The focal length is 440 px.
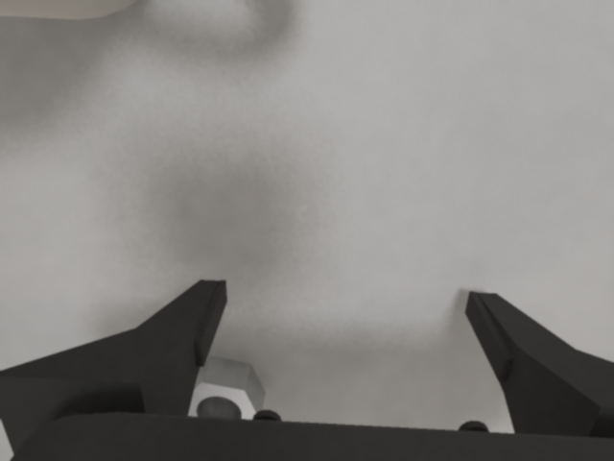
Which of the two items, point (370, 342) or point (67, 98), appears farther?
point (370, 342)

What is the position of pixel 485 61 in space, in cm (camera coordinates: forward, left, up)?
(11.5, -4.7, 4.4)

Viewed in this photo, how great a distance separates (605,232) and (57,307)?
18.4 cm

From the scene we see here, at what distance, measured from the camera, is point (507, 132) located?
12.2 cm

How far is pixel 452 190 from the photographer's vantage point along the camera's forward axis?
5.11 inches

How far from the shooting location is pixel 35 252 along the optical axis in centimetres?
14.7

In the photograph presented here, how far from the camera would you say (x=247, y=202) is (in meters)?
0.135

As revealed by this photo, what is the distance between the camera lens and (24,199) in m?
0.139

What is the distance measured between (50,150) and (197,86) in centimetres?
5.0

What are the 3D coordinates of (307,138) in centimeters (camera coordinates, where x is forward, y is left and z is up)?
(12.6, 0.0, 2.6)

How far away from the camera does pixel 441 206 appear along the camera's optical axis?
13.2cm

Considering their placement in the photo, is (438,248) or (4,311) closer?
(438,248)

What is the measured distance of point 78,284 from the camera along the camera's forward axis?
151 millimetres

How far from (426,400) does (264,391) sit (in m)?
0.061

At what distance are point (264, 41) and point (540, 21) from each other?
0.232ft

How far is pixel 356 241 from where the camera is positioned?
13.9 cm

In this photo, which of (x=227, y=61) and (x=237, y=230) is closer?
(x=227, y=61)
